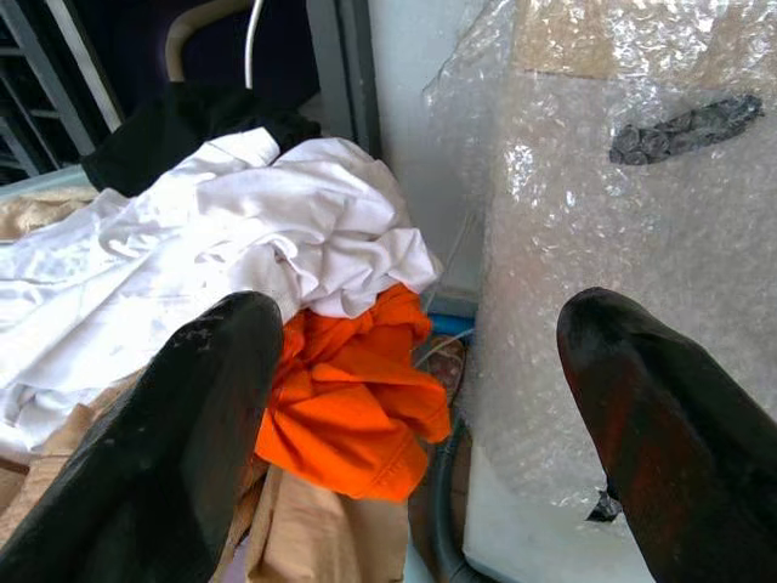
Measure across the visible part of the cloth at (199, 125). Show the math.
Actual size ≈ 17.0 cm
Opposite edges: (81, 161), (268, 105)
Apparent size = √((268 - 81)² + (161 - 105)²) = 195 px
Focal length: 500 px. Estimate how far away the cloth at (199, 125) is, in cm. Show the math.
Distance from the camera = focal length · actual size / apparent size = 500 · 17.0 / 195 = 43.6 cm
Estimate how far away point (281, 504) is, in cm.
24.7
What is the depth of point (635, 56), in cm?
19.1
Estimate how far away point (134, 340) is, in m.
0.280
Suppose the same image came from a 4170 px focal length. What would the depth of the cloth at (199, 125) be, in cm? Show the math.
Distance from the camera = focal length · actual size / apparent size = 4170 · 17.0 / 195 = 363.5 cm
